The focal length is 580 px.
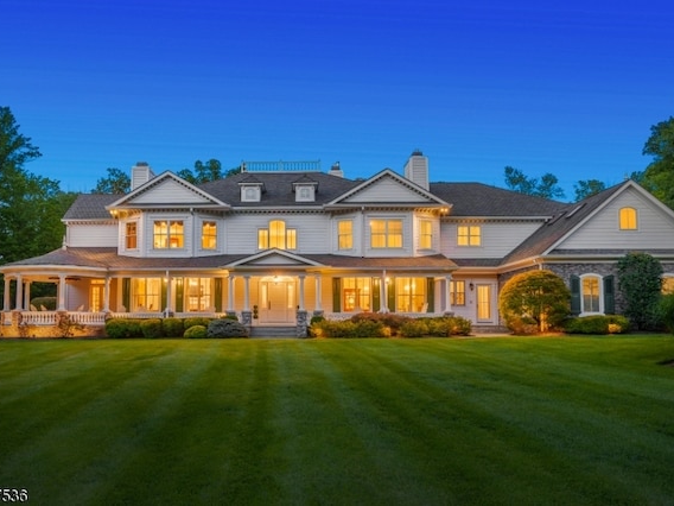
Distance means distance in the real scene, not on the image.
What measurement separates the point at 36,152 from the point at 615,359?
40.8 metres

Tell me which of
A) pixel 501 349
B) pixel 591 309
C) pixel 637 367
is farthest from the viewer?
pixel 591 309

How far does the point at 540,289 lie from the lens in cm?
2460

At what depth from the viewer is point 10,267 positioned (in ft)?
86.0

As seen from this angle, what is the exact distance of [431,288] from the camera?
28.3 meters

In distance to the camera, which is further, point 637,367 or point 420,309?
point 420,309

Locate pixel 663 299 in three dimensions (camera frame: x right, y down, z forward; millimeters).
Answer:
(7661, 1098, 13398)

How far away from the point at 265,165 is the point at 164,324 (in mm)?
13024

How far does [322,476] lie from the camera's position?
18.5ft

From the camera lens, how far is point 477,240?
103 ft

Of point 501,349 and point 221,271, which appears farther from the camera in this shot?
point 221,271

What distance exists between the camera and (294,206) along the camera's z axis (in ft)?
98.7

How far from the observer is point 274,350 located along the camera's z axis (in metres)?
17.2

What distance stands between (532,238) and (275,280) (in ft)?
44.9

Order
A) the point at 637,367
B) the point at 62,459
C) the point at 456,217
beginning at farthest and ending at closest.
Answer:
the point at 456,217 > the point at 637,367 > the point at 62,459

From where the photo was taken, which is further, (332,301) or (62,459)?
(332,301)

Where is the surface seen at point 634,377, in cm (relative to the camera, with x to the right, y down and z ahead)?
(593, 247, 1142)

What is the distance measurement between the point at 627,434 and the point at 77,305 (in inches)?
1127

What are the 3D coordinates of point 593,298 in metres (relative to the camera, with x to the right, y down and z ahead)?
(11.62, 2.07, 25.90)

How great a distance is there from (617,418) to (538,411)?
3.42 ft

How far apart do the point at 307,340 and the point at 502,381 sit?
12.2 meters

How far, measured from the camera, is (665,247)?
26.0m

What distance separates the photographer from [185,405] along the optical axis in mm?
8884
